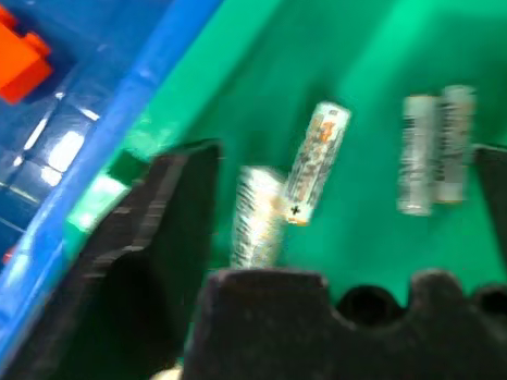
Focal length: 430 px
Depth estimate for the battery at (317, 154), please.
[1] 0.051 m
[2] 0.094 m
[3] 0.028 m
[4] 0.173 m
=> [4]
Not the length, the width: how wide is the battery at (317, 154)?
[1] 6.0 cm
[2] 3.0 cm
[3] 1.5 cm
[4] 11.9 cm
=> [3]
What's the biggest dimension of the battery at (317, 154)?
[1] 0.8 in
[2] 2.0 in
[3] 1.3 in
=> [2]
